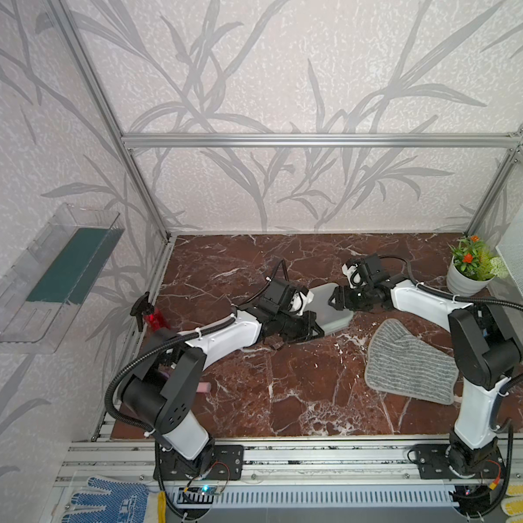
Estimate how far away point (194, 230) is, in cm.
126.5
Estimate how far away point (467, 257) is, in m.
0.951
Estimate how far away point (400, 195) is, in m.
1.149
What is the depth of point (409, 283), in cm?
70.2
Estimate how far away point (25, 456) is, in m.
0.659
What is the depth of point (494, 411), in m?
0.575
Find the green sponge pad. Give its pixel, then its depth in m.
(73, 273), 0.641 m
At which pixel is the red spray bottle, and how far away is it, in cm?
(143, 310), 85.7 cm
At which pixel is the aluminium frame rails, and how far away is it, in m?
(104, 469), 0.750 m
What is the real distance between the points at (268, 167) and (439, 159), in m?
0.556
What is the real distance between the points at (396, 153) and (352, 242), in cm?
34.6
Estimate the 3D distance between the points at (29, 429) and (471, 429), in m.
0.899
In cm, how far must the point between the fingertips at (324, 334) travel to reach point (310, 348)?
10.1
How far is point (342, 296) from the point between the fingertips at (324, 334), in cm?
11.5
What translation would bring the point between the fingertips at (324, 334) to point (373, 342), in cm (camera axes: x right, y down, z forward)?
15.1, 4.1, 8.1
